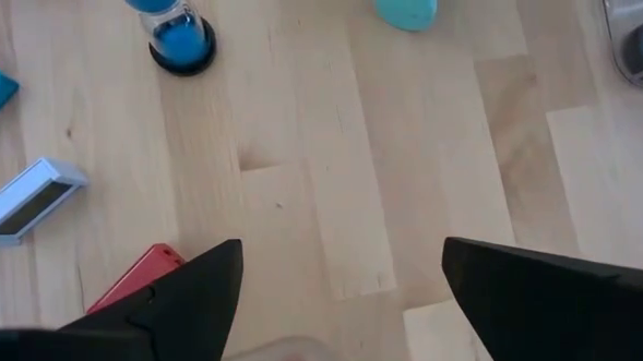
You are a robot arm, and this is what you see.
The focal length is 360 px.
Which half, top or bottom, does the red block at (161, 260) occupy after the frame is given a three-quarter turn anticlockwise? top
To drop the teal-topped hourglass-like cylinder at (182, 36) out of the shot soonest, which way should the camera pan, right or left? right
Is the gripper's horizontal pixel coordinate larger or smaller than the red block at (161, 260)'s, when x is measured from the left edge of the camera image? larger
